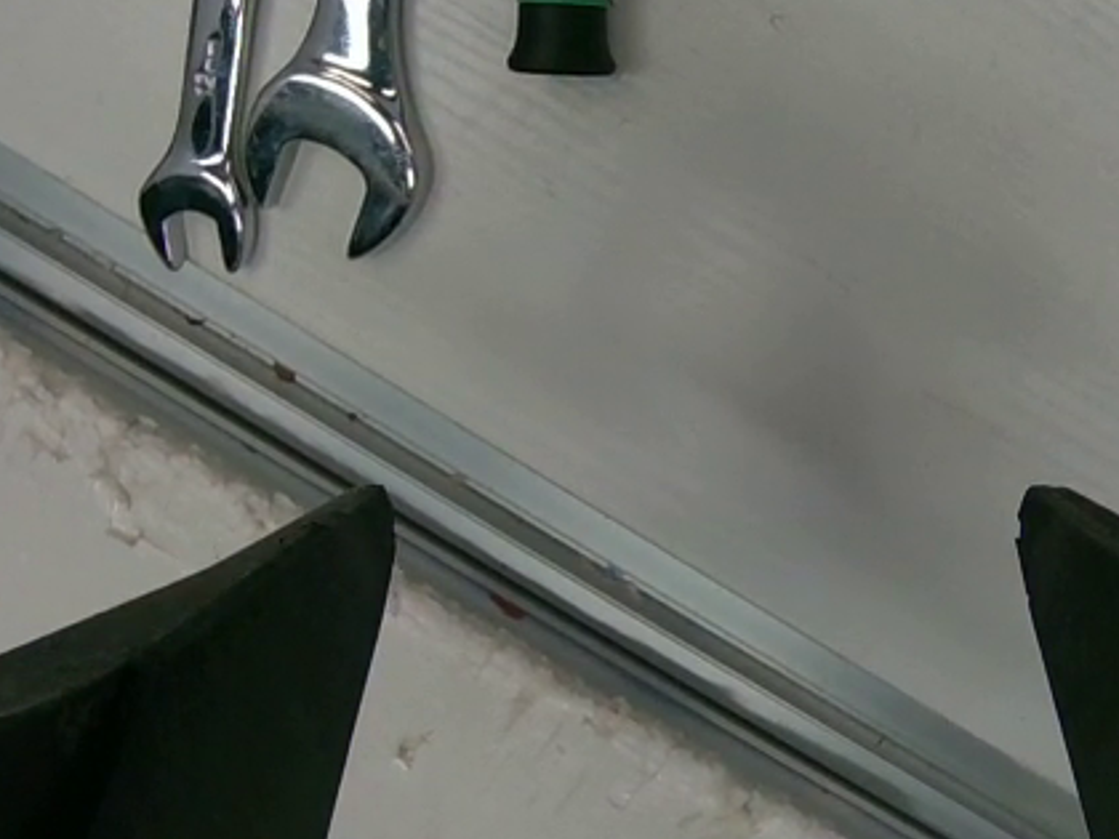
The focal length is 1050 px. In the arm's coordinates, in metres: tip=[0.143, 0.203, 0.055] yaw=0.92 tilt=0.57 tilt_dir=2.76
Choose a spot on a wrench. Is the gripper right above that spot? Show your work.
Wrench: at (337, 94)
Spot straight below the gripper: (760, 366)
Error right in the image ~ -0.084 m
Error up in the image ~ 0.056 m
Image right, in the arm's axes = (cos(yaw), sin(yaw)) = (cos(0.92), sin(0.92)) = (0.606, 0.796)
Image up, in the arm's axes = (-sin(yaw), cos(yaw)) = (-0.796, 0.606)
Move = error right * image right + error up * image up = -0.084 * (0.606, 0.796) + 0.056 * (-0.796, 0.606) = (-0.095, -0.033) m
Goal = tip + move = (0.143, 0.203) + (-0.095, -0.033) = (0.048, 0.170) m
Distance to move = sqrt((-0.095)**2 + (-0.033)**2) = 0.101 m
Lined up (within 0.02 m)? 0.101 >= 0.02, so no
